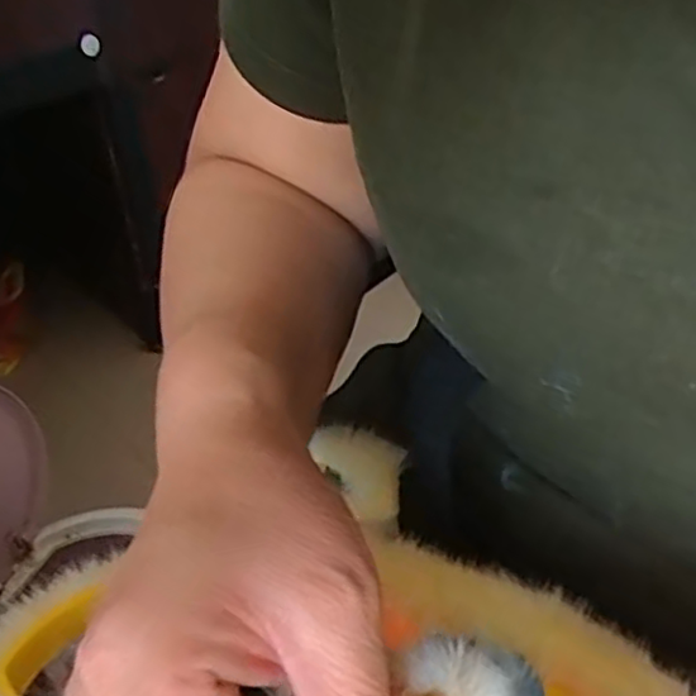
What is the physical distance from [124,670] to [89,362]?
140.3cm

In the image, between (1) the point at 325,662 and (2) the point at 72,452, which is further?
(2) the point at 72,452

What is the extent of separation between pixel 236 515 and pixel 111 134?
3.786 feet

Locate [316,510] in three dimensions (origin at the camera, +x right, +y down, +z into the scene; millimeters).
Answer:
(-7, 37, 180)

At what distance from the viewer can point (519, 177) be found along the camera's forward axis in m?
0.225

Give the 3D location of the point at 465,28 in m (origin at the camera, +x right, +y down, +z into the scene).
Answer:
(0.031, -0.085, 0.224)

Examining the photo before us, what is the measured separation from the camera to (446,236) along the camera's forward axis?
0.243 meters

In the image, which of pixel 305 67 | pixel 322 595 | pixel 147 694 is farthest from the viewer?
pixel 305 67

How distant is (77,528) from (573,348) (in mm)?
594

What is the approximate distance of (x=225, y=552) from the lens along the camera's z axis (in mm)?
162

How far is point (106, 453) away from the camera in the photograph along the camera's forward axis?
4.872 ft

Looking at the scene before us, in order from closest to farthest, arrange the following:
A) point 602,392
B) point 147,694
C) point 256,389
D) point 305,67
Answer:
point 147,694 → point 256,389 → point 602,392 → point 305,67

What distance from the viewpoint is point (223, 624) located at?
0.505 ft

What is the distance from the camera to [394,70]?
0.242 m

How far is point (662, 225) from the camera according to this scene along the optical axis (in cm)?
20.7

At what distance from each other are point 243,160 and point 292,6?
64mm

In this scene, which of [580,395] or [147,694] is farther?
[580,395]

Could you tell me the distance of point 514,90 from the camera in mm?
221

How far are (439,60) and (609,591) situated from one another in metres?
0.199

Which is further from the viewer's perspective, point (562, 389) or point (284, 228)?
point (284, 228)

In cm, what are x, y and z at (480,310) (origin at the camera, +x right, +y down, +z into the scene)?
(4.1, -1.1, 25.2)

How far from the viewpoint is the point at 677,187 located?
0.205m

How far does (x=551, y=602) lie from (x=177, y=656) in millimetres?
167
